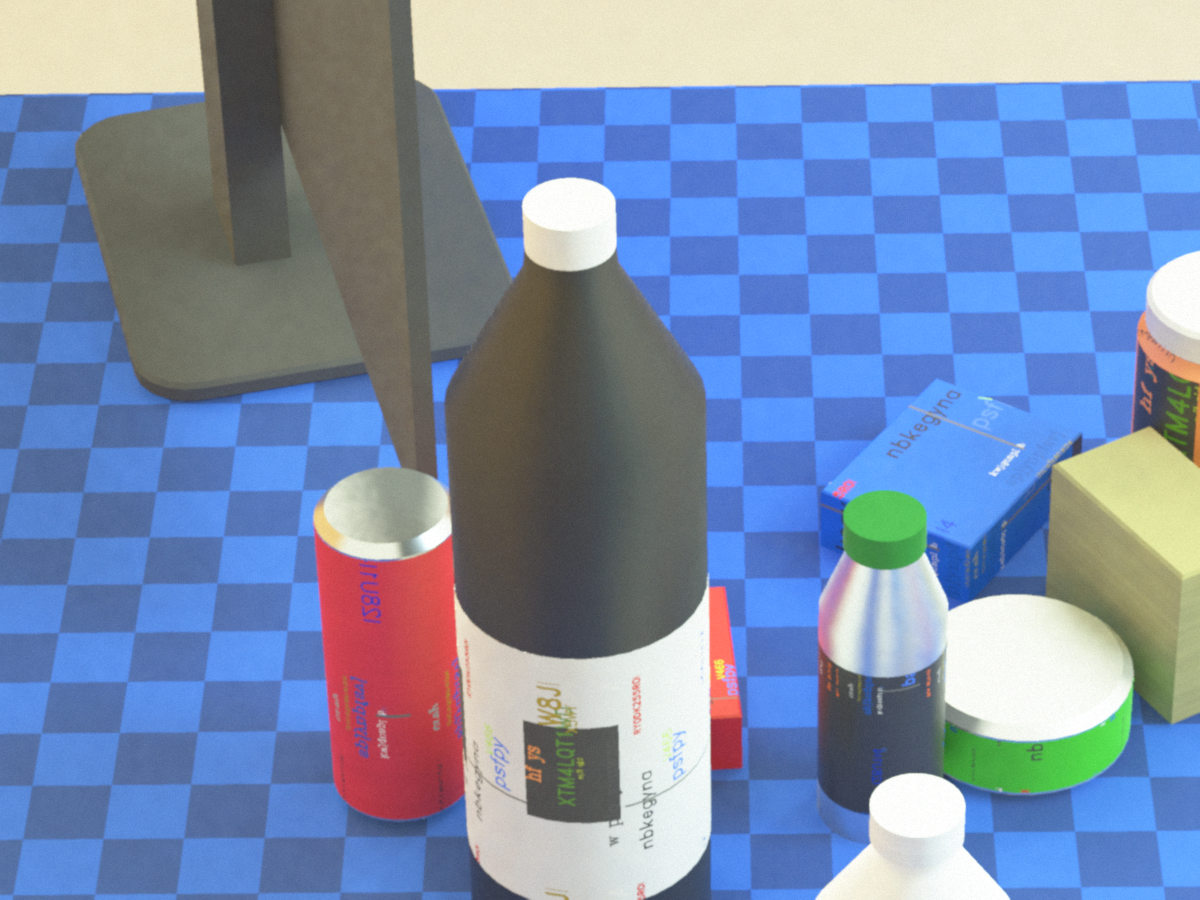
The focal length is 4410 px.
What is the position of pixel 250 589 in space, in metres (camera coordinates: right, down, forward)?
(-0.140, 0.056, 1.771)

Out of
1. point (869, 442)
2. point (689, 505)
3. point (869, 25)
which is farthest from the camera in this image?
point (869, 25)

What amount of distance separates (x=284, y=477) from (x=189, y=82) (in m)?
1.819

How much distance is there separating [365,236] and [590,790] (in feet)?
0.920

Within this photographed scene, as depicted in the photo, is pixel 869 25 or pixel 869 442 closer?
pixel 869 442

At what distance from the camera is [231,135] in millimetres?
1894

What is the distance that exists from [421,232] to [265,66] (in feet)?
0.968

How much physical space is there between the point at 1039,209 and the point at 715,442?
224 mm

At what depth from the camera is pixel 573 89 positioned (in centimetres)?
206.1

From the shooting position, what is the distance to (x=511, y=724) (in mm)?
1518

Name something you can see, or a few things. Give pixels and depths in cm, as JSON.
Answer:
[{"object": "box", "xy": [960, 480], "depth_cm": 176.9}]

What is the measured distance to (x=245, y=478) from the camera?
1.829 metres

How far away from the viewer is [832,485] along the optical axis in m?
1.769

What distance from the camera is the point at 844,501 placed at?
176.2cm

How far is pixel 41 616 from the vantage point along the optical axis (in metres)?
1.760

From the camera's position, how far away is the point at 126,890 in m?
1.632

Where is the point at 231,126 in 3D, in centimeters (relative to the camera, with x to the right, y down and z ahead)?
(-15.8, -13.9, 189.1)

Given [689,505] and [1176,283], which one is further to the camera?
[1176,283]
